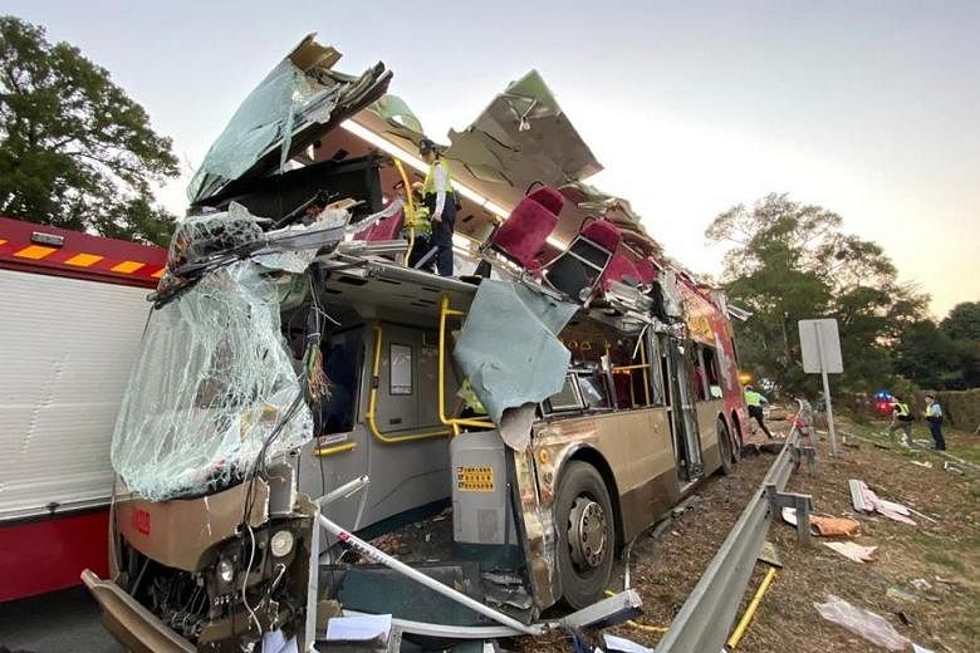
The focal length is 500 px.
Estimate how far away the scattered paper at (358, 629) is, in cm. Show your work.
Endpoints: (327, 627), (391, 627)
Physical span ≈ 31.0 cm
Span in pixels = 391 − 327 = 64 px
Depth = focal length × physical span / span in pixels = 500 × 31.0 / 64 = 242.2 cm
